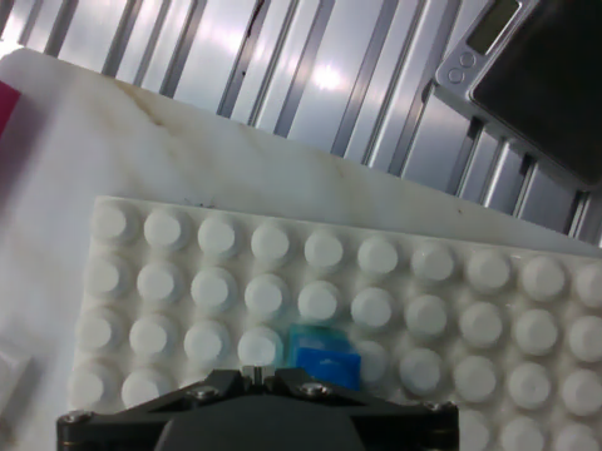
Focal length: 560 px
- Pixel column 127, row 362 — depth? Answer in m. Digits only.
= 0.327
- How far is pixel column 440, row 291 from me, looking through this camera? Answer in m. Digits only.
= 0.342
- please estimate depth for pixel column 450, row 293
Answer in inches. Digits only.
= 13.5
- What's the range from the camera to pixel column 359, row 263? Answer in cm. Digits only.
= 33.8
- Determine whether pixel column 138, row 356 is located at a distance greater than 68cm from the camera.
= nope
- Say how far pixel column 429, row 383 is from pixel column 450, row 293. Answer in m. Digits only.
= 0.054
